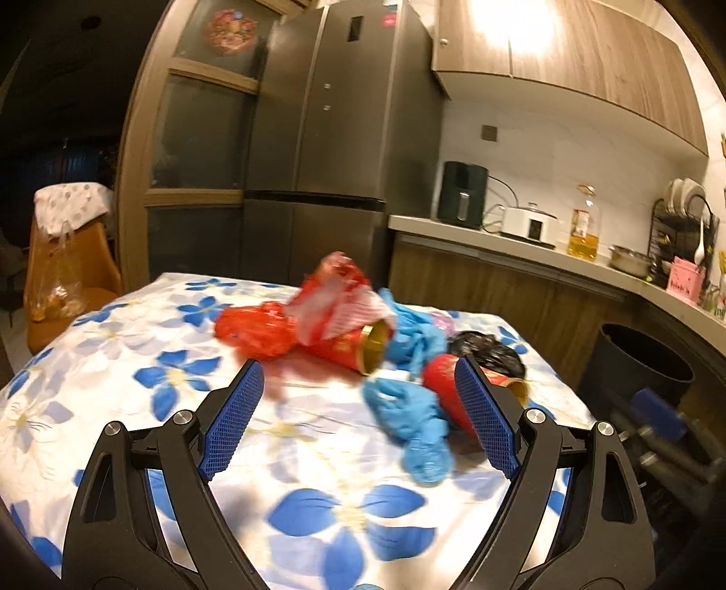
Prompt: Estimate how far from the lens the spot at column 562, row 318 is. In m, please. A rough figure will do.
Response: It's about 0.75 m away.

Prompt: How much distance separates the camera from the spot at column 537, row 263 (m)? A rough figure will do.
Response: Roughly 0.77 m from the viewpoint.

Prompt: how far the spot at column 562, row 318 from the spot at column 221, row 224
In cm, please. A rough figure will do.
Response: Roughly 149 cm in a straight line.

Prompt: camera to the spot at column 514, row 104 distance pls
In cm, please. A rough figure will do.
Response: The spot at column 514, row 104 sits about 104 cm away.

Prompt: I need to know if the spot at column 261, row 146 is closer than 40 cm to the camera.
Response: No.

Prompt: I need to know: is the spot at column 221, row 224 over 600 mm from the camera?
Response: Yes.

